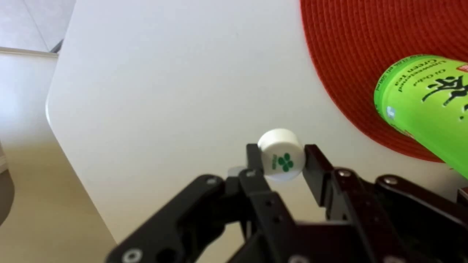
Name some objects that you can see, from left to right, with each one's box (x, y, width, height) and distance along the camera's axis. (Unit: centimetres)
- red round placemat: [301, 0, 167, 161]; 22.8 cm
- green tea bottle: [374, 55, 94, 123]; 17.9 cm

